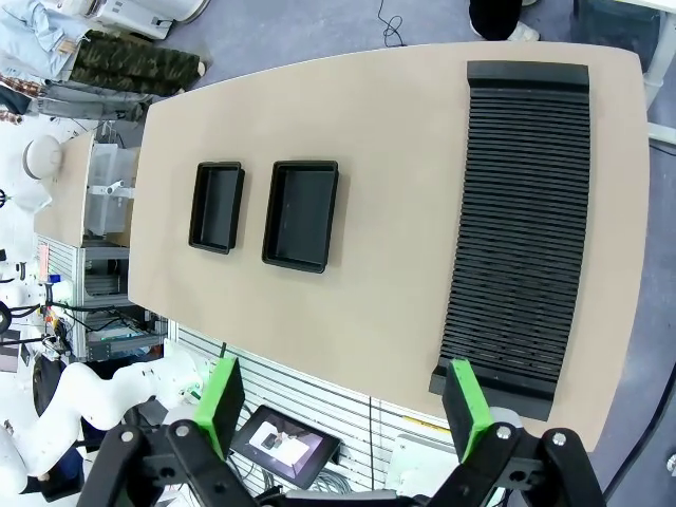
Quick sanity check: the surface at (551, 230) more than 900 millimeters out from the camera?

no

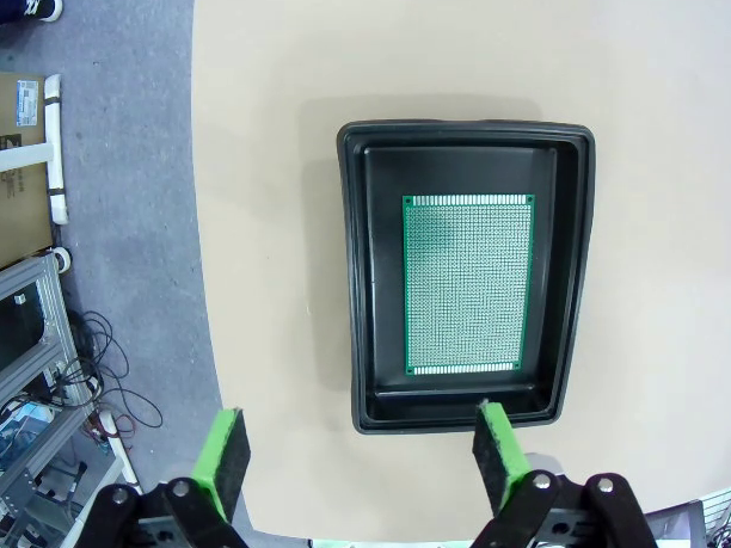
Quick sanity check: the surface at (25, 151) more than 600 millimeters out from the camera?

yes

